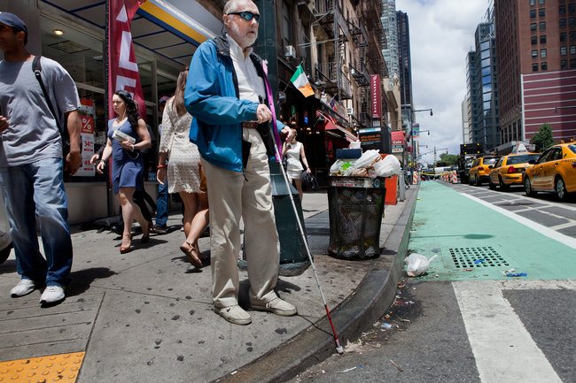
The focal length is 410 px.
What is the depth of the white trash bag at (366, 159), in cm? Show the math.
Edge pixels: (353, 166), (379, 151)
True size ≈ 34.9 cm
Apparent size = √((379 - 353)² + (166 - 151)²) = 30 px
Distance from the camera = focal length × true size / apparent size = 410 × 34.9 / 30 = 477.0 cm
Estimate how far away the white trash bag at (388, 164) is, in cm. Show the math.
Edge pixels: (373, 165), (400, 165)
True size ≈ 30.6 cm
Apparent size = 400 - 373 = 27 px
Distance from the camera = focal length × true size / apparent size = 410 × 30.6 / 27 = 464.7 cm
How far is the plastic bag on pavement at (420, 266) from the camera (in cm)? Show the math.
Edge pixels: (405, 258), (435, 258)
True size ≈ 33.7 cm
Apparent size = 435 - 405 = 30 px
Distance from the camera = focal length × true size / apparent size = 410 × 33.7 / 30 = 460.6 cm
